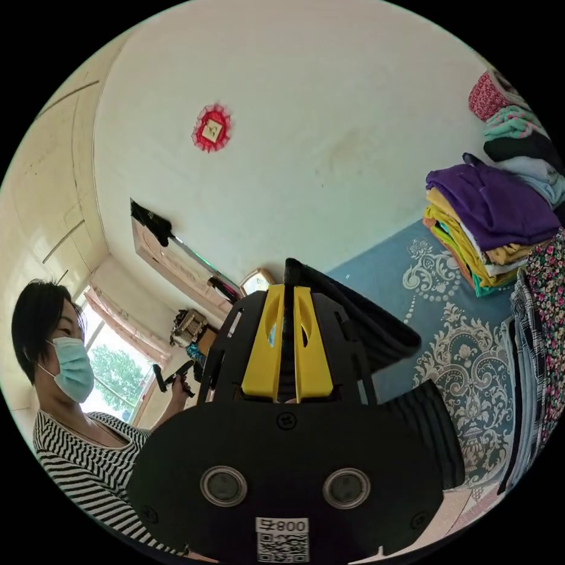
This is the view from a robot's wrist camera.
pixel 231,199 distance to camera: 889 millimetres
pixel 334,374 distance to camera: 62 millimetres
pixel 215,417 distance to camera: 42 millimetres
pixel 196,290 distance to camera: 2031 millimetres
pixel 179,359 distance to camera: 2962 millimetres
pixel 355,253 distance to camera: 877 millimetres
